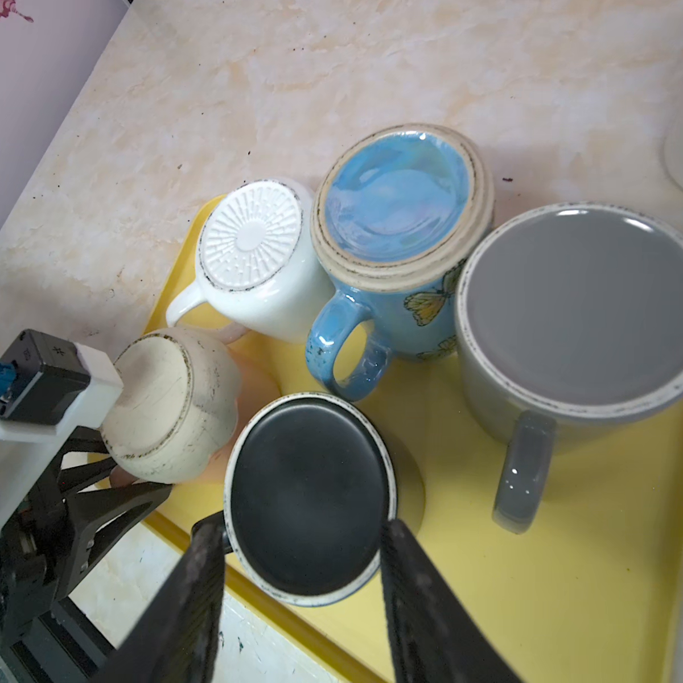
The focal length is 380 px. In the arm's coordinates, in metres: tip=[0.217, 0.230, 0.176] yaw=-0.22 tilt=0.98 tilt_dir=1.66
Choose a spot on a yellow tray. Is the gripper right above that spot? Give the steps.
Yellow tray: pixel (597, 562)
Going straight down, the gripper lands at: (365, 533)
Gap right in the picture ≈ 0.093 m
Gap up in the picture ≈ -0.015 m
Picture right, in the arm's axes = (cos(yaw), sin(yaw)) = (cos(-0.22), sin(-0.22)) = (0.976, -0.218)
Picture up, in the arm's axes = (-sin(yaw), cos(yaw)) = (0.218, 0.976)
Move = gap right × picture right + gap up × picture up = 0.093 × (0.976, -0.218) + (-0.015) × (0.218, 0.976) = (0.087, -0.035) m
New position = tip + move = (0.217, 0.230) + (0.087, -0.035) = (0.304, 0.195) m
Distance to move = √(0.087² + (-0.035)²) = 0.094 m
Lined up (within 0.02 m)? 0.094 ≥ 0.02, so no
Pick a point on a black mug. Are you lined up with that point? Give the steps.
Black mug: pixel (310, 497)
Going straight down, the gripper lands at: (365, 533)
Gap right in the picture ≈ -0.023 m
Gap up in the picture ≈ 0.012 m
Picture right, in the arm's axes = (cos(yaw), sin(yaw)) = (cos(-0.22), sin(-0.22)) = (0.976, -0.218)
Picture up, in the arm's axes = (-sin(yaw), cos(yaw)) = (0.218, 0.976)
Move = gap right × picture right + gap up × picture up = -0.023 × (0.976, -0.218) + 0.012 × (0.218, 0.976) = (-0.020, 0.017) m
New position = tip + move = (0.217, 0.230) + (-0.020, 0.017) = (0.197, 0.247) m
Distance to move = √((-0.020)² + 0.017²) = 0.026 m
Lined up (within 0.02 m)? 0.026 ≥ 0.02, so no
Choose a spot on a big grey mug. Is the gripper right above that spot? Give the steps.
Big grey mug: pixel (584, 308)
Going straight down, the gripper lands at: (365, 533)
Gap right in the picture ≈ 0.087 m
Gap up in the picture ≈ 0.065 m
Picture right, in the arm's axes = (cos(yaw), sin(yaw)) = (cos(-0.22), sin(-0.22)) = (0.976, -0.218)
Picture up, in the arm's axes = (-sin(yaw), cos(yaw)) = (0.218, 0.976)
Move = gap right × picture right + gap up × picture up = 0.087 × (0.976, -0.218) + 0.065 × (0.218, 0.976) = (0.099, 0.044) m
New position = tip + move = (0.217, 0.230) + (0.099, 0.044) = (0.316, 0.274) m
Distance to move = √(0.099² + 0.044²) = 0.108 m
Lined up (within 0.02 m)? 0.108 ≥ 0.02, so no
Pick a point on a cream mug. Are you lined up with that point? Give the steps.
Cream mug: pixel (165, 407)
Going straight down, the gripper lands at: (365, 533)
Gap right in the picture ≈ -0.108 m
Gap up in the picture ≈ 0.058 m
Picture right, in the arm's axes = (cos(yaw), sin(yaw)) = (cos(-0.22), sin(-0.22)) = (0.976, -0.218)
Picture up, in the arm's axes = (-sin(yaw), cos(yaw)) = (0.218, 0.976)
Move = gap right × picture right + gap up × picture up = -0.108 × (0.976, -0.218) + 0.058 × (0.218, 0.976) = (-0.093, 0.080) m
New position = tip + move = (0.217, 0.230) + (-0.093, 0.080) = (0.124, 0.310) m
Distance to move = √((-0.093)² + 0.080²) = 0.123 m
Lined up (within 0.02 m)? 0.123 ≥ 0.02, so no
